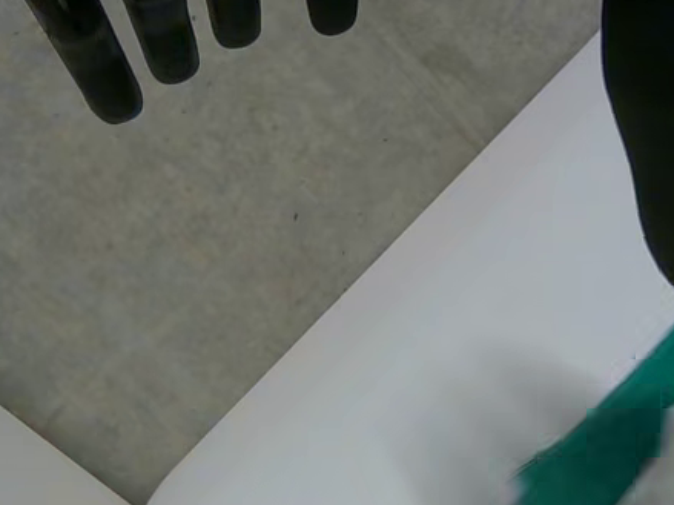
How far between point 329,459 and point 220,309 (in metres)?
0.296

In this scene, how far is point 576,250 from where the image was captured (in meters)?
0.362

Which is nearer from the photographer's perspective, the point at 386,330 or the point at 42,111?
the point at 386,330

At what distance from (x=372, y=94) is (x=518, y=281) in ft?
1.112

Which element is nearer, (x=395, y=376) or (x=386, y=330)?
(x=395, y=376)

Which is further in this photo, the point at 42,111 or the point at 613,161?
the point at 42,111

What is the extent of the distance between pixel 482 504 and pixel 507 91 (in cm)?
52.5

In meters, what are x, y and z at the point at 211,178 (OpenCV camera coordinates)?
(-0.134, -0.079, 0.643)

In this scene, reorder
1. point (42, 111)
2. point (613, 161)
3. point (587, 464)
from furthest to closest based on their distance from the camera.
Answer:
point (42, 111)
point (613, 161)
point (587, 464)

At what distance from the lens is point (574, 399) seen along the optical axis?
272mm

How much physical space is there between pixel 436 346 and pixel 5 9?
525mm

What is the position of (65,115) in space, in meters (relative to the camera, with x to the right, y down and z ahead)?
(-0.276, -0.139, 0.609)

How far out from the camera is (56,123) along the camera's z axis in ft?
1.997

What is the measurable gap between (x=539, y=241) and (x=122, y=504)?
52.5cm

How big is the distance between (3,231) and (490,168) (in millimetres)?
502

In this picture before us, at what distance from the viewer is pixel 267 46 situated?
2.069 ft

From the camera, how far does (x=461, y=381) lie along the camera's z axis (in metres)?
0.353

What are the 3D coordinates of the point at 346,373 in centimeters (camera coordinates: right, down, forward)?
(0.8, 10.0, 49.8)

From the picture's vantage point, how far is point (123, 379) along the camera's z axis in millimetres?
661

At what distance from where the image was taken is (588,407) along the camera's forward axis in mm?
262

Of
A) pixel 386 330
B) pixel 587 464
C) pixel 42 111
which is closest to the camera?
pixel 587 464

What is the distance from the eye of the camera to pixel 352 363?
1.661 ft

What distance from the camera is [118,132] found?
0.620 metres
